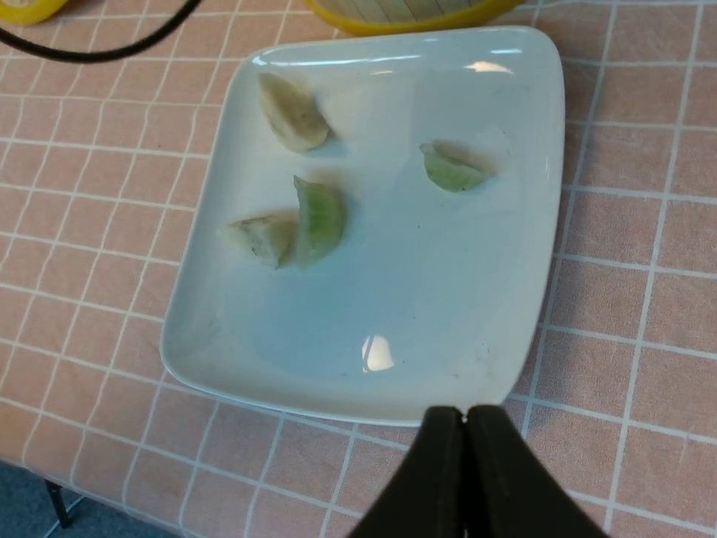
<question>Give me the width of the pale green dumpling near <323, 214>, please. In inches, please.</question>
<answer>1.1 in</answer>
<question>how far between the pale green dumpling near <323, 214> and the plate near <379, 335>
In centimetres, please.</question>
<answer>8.0 cm</answer>
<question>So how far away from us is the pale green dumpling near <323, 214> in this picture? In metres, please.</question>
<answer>0.401 m</answer>
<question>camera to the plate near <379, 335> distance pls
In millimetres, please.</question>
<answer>383 mm</answer>
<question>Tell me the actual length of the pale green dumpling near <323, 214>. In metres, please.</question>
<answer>0.045 m</answer>
